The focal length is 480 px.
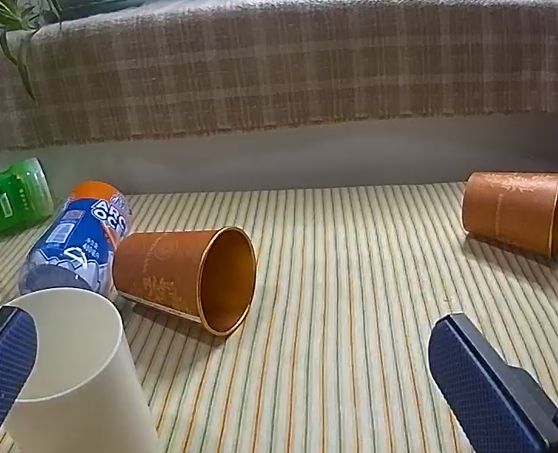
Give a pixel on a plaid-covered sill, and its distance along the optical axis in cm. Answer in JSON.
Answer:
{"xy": [226, 61], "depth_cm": 45.6}

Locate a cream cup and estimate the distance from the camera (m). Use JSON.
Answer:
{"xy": [83, 396], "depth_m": 0.168}

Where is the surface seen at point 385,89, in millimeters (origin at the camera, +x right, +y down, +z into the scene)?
(114, -140, 475)

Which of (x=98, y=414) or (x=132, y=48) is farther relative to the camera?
(x=132, y=48)

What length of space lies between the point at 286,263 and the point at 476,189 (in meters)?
0.17

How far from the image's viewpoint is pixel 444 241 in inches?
15.90

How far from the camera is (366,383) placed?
0.914ft

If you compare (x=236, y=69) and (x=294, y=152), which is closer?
(x=236, y=69)

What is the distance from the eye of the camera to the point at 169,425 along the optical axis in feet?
0.84

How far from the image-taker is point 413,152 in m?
0.51

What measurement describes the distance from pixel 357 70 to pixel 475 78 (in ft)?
0.44

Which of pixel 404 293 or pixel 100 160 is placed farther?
pixel 100 160

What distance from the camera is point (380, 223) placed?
1.442 feet

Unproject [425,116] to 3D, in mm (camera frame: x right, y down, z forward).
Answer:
(162, -116, 491)

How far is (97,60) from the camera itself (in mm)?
454

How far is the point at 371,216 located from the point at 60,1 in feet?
1.54

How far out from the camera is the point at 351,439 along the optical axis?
0.24m

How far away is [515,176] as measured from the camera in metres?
0.36

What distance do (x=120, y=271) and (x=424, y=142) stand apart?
0.35 meters

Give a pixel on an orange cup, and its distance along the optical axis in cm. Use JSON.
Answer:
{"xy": [187, 276], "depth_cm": 29.0}
